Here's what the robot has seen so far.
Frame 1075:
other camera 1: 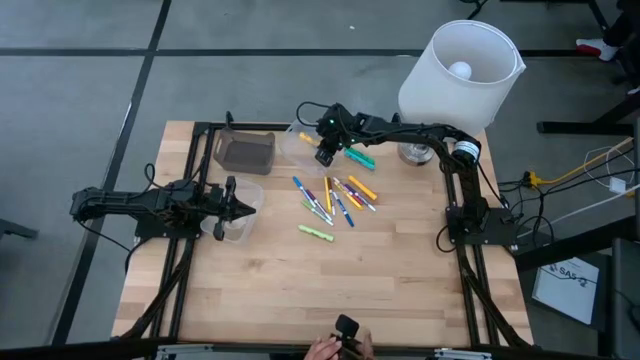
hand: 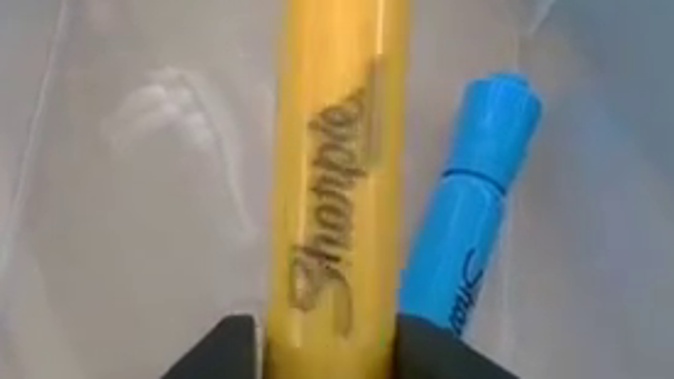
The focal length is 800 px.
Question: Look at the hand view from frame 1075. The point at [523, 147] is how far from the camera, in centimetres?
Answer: The depth is 18.9 cm.

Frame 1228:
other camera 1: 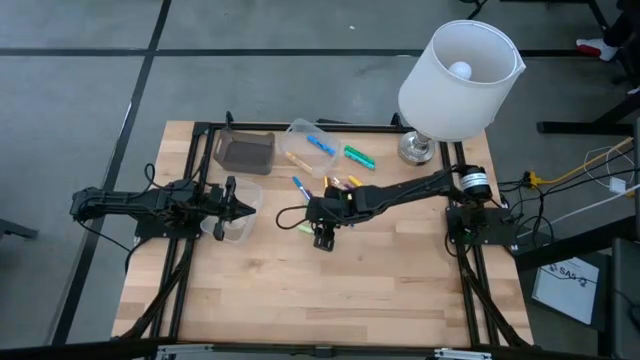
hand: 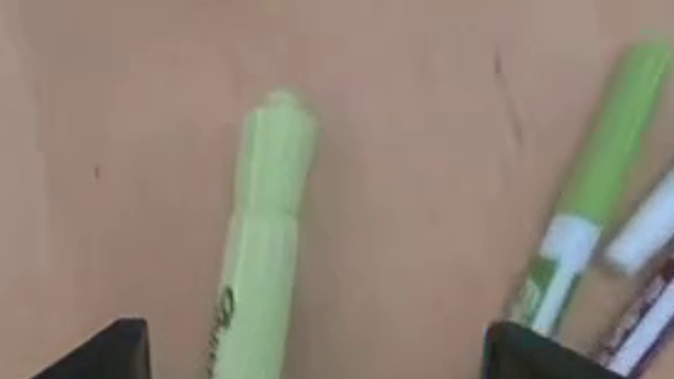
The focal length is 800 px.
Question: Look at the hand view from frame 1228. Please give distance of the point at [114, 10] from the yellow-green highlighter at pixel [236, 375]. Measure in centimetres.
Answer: 9.6 cm

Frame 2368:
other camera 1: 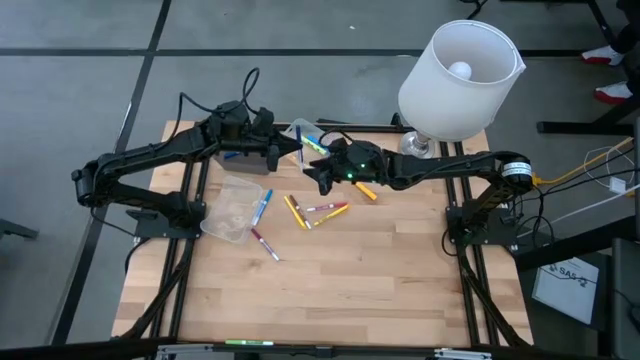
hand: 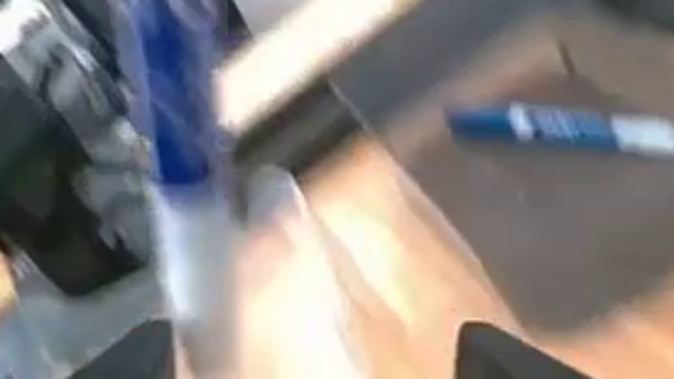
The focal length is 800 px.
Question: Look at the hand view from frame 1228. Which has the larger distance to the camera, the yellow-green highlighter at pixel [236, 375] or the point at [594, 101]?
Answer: I think the point at [594, 101].

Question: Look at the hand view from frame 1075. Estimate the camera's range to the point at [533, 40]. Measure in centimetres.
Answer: 21.2 cm, roughly.

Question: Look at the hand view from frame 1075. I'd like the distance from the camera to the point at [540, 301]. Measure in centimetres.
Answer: Around 19.0 cm.

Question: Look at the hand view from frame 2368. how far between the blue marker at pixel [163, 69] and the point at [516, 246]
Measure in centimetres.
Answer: About 35.3 cm, straight-line.

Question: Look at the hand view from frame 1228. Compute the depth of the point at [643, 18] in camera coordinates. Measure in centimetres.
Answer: That's 21.1 cm.

